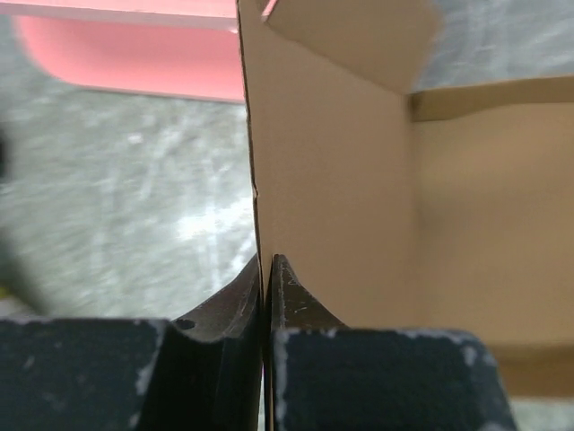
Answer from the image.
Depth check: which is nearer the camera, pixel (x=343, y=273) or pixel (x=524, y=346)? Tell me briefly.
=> Going with pixel (x=343, y=273).
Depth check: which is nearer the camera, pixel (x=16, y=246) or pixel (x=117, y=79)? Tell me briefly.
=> Going with pixel (x=117, y=79).
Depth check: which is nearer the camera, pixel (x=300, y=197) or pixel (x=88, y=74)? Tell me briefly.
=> Going with pixel (x=300, y=197).
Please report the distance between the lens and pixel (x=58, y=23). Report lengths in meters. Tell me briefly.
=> Its depth is about 0.371 m.
